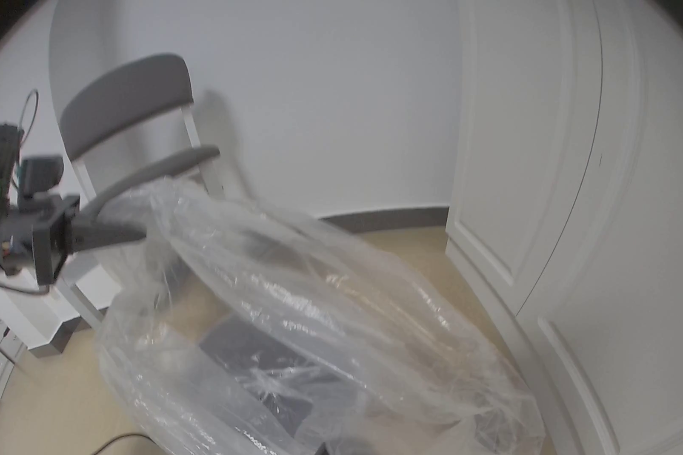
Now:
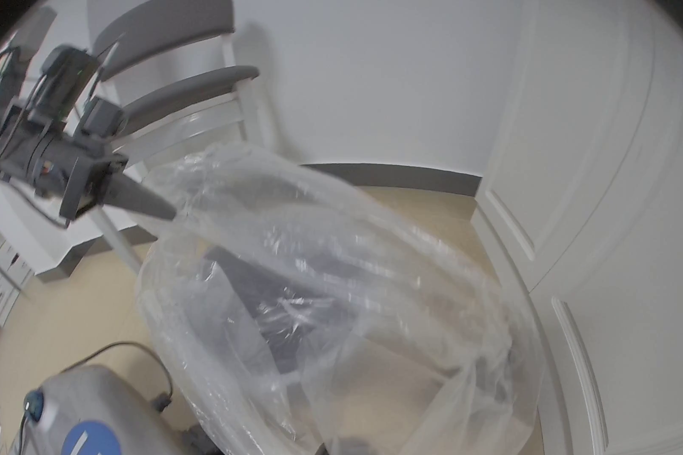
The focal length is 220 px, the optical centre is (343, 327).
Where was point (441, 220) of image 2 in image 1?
[416, 257]
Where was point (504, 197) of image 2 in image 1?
[474, 226]
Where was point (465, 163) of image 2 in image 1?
[430, 196]
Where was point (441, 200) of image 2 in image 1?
[414, 236]
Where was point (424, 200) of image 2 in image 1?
[398, 240]
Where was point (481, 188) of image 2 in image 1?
[450, 219]
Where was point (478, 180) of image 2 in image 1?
[445, 211]
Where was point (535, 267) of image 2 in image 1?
[515, 292]
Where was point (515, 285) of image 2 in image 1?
[499, 311]
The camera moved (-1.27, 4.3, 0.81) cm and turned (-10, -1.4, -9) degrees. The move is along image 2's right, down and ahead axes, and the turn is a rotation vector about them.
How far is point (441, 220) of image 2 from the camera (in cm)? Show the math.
Match in image 1: (416, 257)
Lens distortion: too large to triangulate
Depth ≈ 65.8 cm
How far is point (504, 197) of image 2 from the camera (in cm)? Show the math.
Match in image 1: (474, 226)
Lens distortion: too large to triangulate
Depth ≈ 43.3 cm
